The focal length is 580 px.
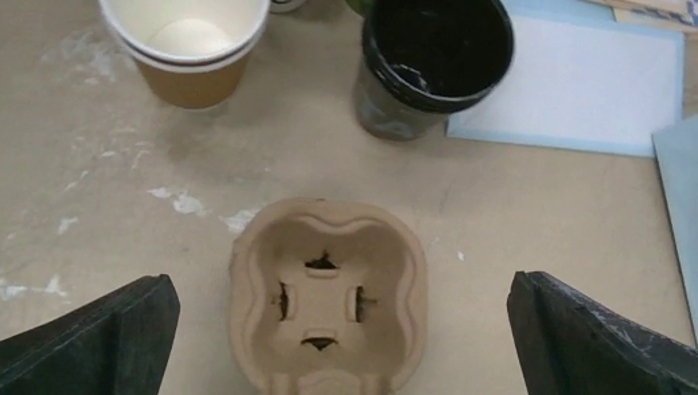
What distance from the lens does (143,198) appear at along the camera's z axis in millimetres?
380

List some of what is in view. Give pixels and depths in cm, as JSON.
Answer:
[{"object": "black-lined cup", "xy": [435, 43], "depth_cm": 38.6}, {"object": "cardboard cup carrier", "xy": [328, 317], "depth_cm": 34.2}, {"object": "sleeved white cup", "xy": [183, 0], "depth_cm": 36.7}]

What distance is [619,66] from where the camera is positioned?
0.457 metres

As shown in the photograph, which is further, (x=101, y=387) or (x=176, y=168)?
(x=176, y=168)

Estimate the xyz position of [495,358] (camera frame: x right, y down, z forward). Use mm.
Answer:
(102, 111, 398)

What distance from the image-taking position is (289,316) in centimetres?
33.7

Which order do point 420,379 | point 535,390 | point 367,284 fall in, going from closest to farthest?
point 535,390 → point 367,284 → point 420,379

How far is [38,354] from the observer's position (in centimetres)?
9.3

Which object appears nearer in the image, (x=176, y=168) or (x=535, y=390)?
(x=535, y=390)

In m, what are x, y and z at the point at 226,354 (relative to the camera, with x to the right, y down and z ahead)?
(-0.076, 0.098, 0.367)

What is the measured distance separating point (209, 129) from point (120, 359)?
0.974 feet

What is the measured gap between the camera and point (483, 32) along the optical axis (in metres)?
0.351

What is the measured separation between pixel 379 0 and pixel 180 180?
0.175m

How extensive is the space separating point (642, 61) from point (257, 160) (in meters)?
0.322

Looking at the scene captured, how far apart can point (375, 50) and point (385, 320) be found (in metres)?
0.151

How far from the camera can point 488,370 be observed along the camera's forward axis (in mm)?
395

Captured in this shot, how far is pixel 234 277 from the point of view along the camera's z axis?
297 mm

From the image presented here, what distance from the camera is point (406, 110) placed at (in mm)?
338
